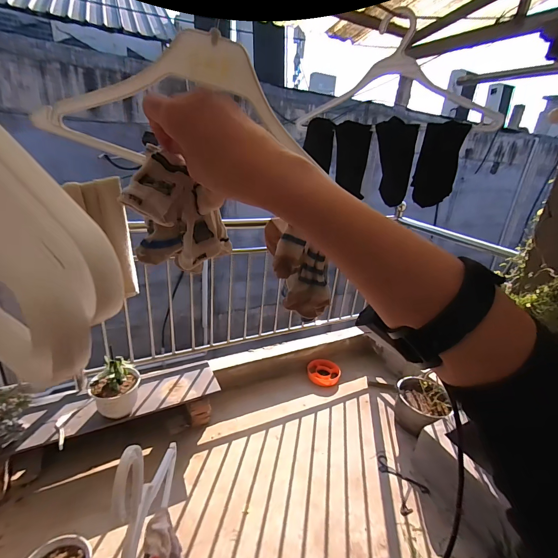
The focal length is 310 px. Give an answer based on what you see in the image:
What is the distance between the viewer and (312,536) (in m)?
1.451

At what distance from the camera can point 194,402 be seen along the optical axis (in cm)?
198.5

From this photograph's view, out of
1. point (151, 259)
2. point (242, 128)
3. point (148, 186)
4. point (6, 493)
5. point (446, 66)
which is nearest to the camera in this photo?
point (242, 128)

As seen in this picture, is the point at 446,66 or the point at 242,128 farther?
the point at 446,66

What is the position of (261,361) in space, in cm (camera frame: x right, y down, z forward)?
(-13.3, 60.9, 233.3)

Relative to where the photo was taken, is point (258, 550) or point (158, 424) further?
point (158, 424)

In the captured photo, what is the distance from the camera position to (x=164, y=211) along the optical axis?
30.7cm

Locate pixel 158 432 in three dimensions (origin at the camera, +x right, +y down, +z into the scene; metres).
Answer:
(-0.729, 0.931, 1.912)

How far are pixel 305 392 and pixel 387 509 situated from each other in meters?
0.883

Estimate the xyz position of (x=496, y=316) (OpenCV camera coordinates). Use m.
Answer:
(0.135, 0.023, 0.192)

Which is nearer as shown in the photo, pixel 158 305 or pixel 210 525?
pixel 210 525

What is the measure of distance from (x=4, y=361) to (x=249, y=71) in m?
2.125

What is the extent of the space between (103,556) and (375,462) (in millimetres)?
1383

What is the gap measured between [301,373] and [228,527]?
3.659 ft

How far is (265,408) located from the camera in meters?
2.210

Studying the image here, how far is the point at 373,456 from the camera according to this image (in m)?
1.854

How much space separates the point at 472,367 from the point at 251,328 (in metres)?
2.090

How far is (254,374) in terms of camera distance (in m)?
2.295

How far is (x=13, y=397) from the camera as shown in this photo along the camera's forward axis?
5.331ft

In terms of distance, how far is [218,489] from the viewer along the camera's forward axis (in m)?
1.636

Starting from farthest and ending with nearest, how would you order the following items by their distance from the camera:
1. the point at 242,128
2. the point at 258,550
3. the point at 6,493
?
the point at 6,493 > the point at 258,550 > the point at 242,128

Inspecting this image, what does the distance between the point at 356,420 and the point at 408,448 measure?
1.117 feet

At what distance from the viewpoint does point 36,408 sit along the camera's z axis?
171.5 cm
